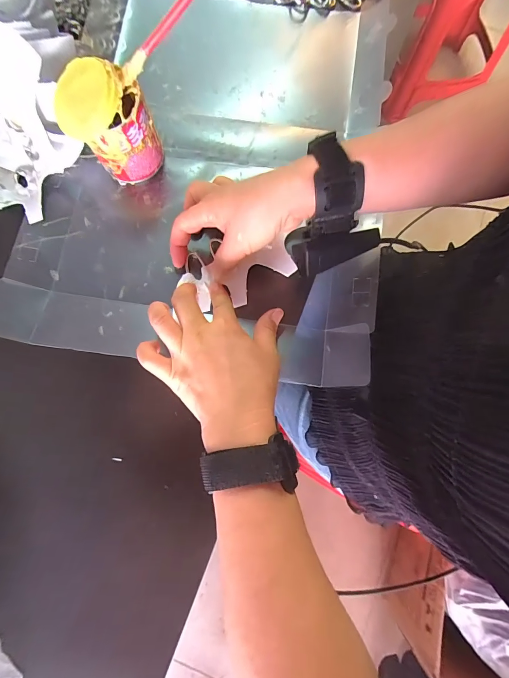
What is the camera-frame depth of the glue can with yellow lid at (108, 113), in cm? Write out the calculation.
Edges: (62, 73), (163, 164)
True size across the view ≈ 12.6 cm
Apparent size = √((163 − 62)² + (164 − 73)²) = 136 px
Focal length ≈ 330 px
Distance from the camera = focal length × true size / apparent size = 330 × 12.6 / 136 = 30.6 cm
